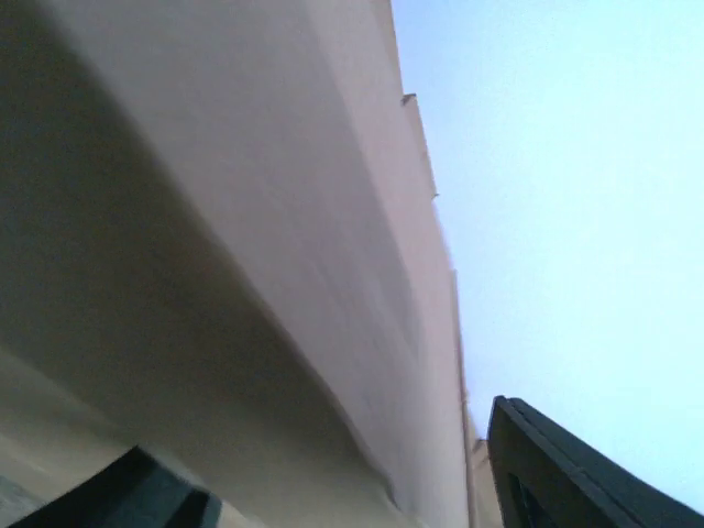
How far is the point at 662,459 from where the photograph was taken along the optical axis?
717 millimetres

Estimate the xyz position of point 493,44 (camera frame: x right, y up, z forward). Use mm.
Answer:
(124, 202, 387)

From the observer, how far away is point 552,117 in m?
0.412

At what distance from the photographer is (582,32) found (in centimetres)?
35.8

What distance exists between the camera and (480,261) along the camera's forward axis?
558 millimetres

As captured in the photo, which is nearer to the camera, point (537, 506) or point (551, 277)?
point (537, 506)

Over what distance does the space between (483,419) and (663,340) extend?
370 millimetres

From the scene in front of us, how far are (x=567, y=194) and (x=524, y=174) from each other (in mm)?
50

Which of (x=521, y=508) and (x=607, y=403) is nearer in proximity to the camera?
(x=521, y=508)

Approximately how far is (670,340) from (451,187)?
34.6 cm

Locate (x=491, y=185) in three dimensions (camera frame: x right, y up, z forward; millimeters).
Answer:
(151, 92, 481)

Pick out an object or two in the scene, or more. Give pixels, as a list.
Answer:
- box (275, 220)

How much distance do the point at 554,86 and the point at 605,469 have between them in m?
0.413

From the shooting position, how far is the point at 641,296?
1.679 ft

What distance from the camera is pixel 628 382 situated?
2.028 feet

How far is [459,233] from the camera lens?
541mm

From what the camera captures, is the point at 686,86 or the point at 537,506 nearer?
the point at 537,506

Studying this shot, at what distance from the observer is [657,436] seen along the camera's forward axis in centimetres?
68.0
